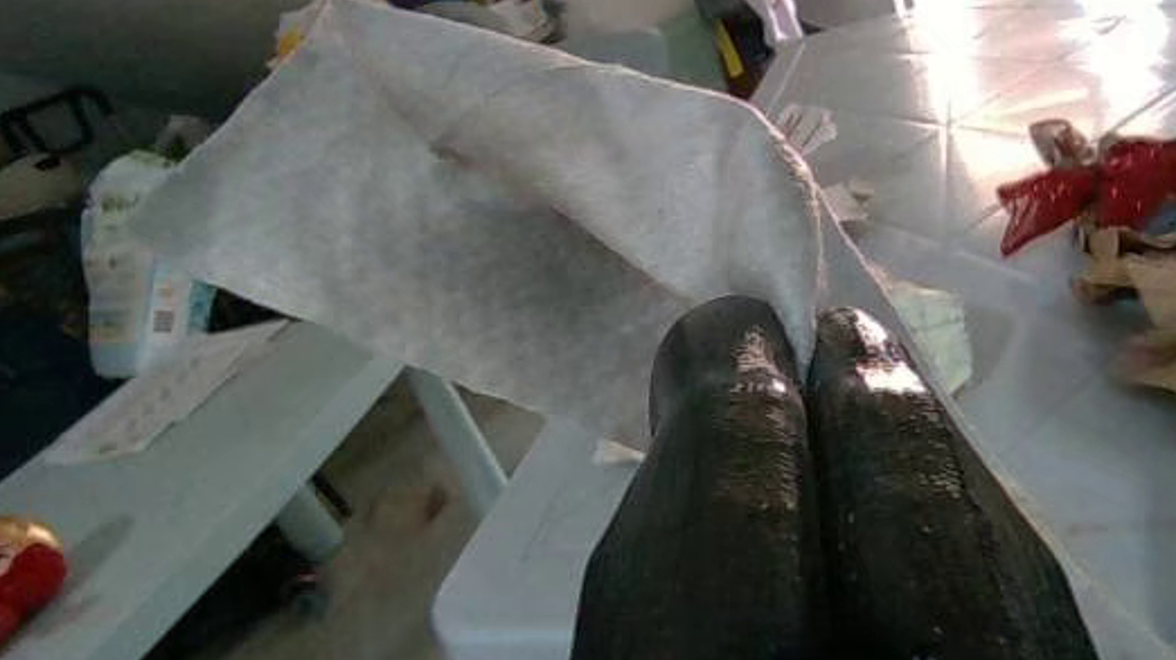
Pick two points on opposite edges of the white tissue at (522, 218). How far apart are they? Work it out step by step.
Real size ≈ 4.5 cm
Endpoints: (458, 382), (584, 61)
Size in pixels = √((584 − 458)² + (382 − 61)²) = 345 px
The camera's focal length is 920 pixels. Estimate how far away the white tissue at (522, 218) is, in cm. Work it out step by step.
Depth = focal length × real size ÷ size in pixels = 920 × 4.5 ÷ 345 = 12.0 cm
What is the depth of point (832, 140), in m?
0.60
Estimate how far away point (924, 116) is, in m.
0.59
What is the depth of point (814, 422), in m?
0.08
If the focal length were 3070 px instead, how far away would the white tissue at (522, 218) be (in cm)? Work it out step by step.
Depth = focal length × real size ÷ size in pixels = 3070 × 4.5 ÷ 345 = 40.0 cm
